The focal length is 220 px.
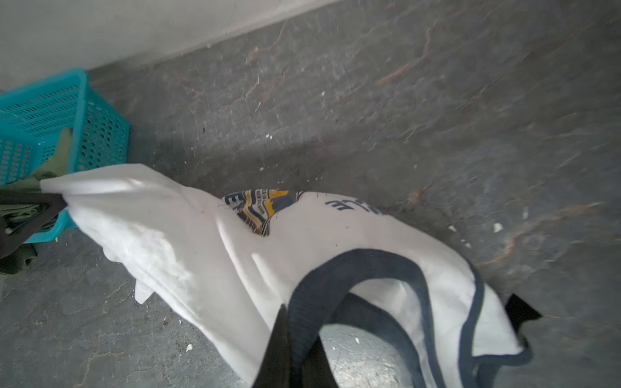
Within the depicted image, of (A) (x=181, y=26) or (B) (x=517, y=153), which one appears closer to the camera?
(B) (x=517, y=153)

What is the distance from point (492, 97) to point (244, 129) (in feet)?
1.179

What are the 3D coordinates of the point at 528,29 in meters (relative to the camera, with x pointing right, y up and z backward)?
(0.307, 0.205, -0.290)

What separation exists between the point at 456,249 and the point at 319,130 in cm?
23.7

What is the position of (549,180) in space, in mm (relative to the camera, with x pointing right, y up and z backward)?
(296, 16, -255)

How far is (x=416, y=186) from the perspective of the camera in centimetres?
29.0

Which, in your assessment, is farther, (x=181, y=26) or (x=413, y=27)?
(x=181, y=26)

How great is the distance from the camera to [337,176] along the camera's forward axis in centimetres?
32.0

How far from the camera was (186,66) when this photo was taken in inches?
17.24

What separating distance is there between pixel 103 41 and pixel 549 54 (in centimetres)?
73.5

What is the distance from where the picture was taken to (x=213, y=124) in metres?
0.395

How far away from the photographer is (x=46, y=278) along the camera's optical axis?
43.4cm

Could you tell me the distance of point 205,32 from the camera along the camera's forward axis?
426 mm

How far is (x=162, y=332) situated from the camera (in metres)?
0.346

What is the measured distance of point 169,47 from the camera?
1.474 feet

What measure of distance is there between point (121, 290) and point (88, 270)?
0.091 meters

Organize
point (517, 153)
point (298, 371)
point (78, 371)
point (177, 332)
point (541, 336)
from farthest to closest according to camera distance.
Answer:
point (78, 371), point (177, 332), point (517, 153), point (541, 336), point (298, 371)

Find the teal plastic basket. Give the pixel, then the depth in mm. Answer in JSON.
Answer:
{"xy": [100, 134], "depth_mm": 372}
